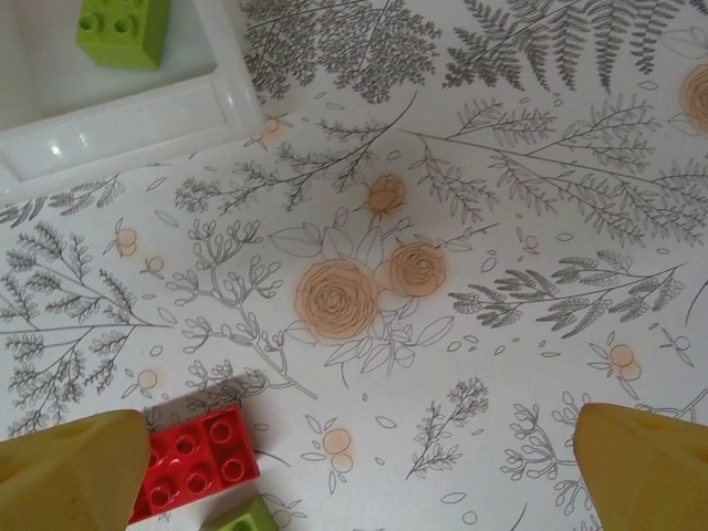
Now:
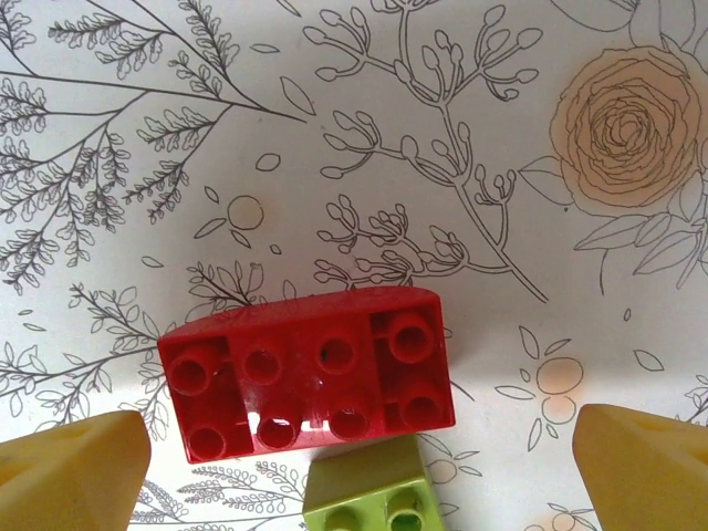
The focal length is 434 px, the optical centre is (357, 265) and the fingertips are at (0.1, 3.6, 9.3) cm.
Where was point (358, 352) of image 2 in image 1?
[197, 443]
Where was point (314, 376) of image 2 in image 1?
[175, 461]
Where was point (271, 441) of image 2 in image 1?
[157, 503]
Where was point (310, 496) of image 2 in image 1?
out of view
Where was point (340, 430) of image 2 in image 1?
[192, 490]
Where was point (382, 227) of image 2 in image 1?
[219, 373]
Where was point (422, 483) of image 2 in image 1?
[247, 517]
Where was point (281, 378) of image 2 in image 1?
[160, 466]
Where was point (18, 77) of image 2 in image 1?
[30, 332]
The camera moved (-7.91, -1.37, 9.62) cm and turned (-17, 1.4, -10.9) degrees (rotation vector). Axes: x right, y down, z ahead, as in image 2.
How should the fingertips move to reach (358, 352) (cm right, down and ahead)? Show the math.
In image 1: (197, 443)
Lens distortion: small
Without the rotation = (197, 443) rotated by (17, -1.4, 10.9) degrees = (178, 275)
Parallax in x = 178 - 358 = -180 px
Pixels from centre = 178 - 357 = -179 px
Depth = (focal length · move right - pixels from centre · move ahead) / parallax = (434 · (-7.91) - (-179) · 9.62) / (-180) = (-3432.94 - (-1721.98)) / (-180) = -1710.96 / (-180) = 9.5 cm
Right of the camera = (x - centre x) · depth / focal length = (358 - 357) · 9.5 / 434 = 0.0 cm
Down from the camera = (y - centre y) · depth / focal length = (352 - 265) · 9.5 / 434 = 1.9 cm
Offset = (right, down, depth) - fingertips = (0.0, 1.9, 9.5) - (0.1, 3.6, 9.3) = (-0.1, -1.7, 0.2) cm
Between the fingers? maybe
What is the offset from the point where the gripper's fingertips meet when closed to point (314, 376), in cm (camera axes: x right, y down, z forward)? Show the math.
In image 1: (175, 461)
Lens distortion: small
Without the rotation = (175, 461) rotated by (17, -1.4, 10.9) degrees = (156, 287)
Parallax in x = 156 - 314 = -158 px
Pixels from centre = 156 - 357 = -201 px
Depth = (focal length · move right - pixels from centre · move ahead) / parallax = (434 · (-7.91) - (-201) · 9.62) / (-158) = (-3432.94 - (-1933.62)) / (-158) = -1499.32 / (-158) = 9.5 cm
Right of the camera = (x - centre x) · depth / focal length = (314 - 357) · 9.5 / 434 = -0.9 cm
Down from the camera = (y - centre y) · depth / focal length = (376 - 265) · 9.5 / 434 = 2.4 cm
Offset = (right, down, depth) - fingertips = (-0.9, 2.4, 9.5) - (0.1, 3.6, 9.3) = (-1.0, -1.2, 0.2) cm
Between the fingers? maybe
